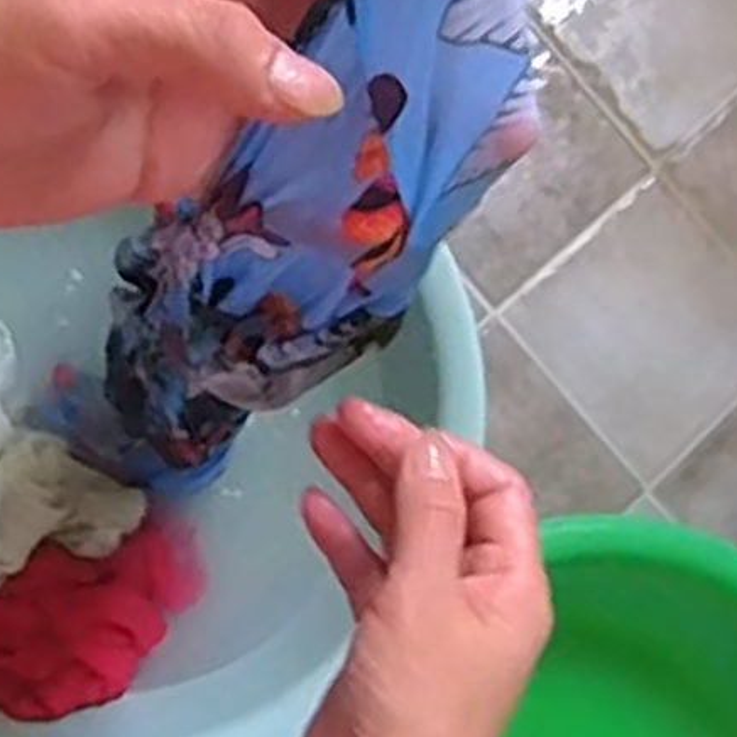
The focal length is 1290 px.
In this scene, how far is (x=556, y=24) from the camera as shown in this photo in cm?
86.8

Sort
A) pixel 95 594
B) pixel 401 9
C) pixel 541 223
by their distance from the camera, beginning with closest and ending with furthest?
pixel 401 9 < pixel 95 594 < pixel 541 223

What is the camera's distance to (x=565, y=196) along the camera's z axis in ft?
2.787

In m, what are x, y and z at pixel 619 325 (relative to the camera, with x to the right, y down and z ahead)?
(0.164, -0.028, 0.848)

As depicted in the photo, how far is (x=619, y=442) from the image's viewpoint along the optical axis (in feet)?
2.742

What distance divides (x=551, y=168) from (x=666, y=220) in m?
0.087

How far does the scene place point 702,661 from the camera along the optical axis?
0.745 meters

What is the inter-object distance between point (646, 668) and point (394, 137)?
1.717 ft

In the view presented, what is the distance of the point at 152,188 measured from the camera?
0.316 metres

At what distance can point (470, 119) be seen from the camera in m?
0.309

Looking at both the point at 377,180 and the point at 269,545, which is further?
the point at 269,545

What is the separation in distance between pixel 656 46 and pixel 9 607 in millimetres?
557

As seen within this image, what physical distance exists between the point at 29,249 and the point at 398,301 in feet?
1.446

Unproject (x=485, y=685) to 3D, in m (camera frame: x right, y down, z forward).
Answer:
(0.033, 0.090, 0.370)

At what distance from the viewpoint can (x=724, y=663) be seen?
74.2 cm

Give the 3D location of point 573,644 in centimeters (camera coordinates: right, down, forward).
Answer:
(12.0, 16.1, 75.8)

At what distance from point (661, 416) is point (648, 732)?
8.00 inches

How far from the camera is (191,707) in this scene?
670 millimetres

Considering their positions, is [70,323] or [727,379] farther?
[727,379]

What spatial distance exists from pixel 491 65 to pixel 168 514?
462mm

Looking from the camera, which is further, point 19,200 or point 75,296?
point 75,296

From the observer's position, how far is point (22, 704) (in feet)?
2.166

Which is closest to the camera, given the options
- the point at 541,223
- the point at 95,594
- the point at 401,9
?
the point at 401,9
